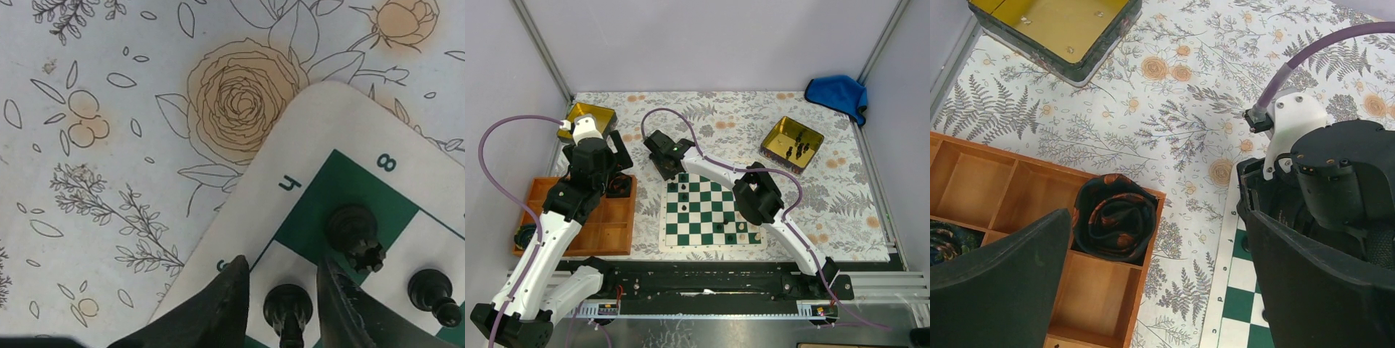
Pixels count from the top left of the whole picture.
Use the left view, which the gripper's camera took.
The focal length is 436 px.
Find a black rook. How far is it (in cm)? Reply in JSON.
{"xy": [354, 236], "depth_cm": 14.5}
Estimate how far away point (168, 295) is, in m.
0.156
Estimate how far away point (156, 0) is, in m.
0.129
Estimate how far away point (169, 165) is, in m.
0.143
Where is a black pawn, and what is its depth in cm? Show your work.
Position in the image: (288, 314)
Opposite edges: (264, 316), (305, 326)
Apparent size = √((305 − 264)² + (326 − 316)²) = 42 px
Actual size ≈ 1.5 cm
Depth = focal length × actual size ÷ apparent size = 436 × 1.5 ÷ 42 = 15.6 cm
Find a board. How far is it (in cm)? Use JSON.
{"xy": [322, 115], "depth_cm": 13.9}
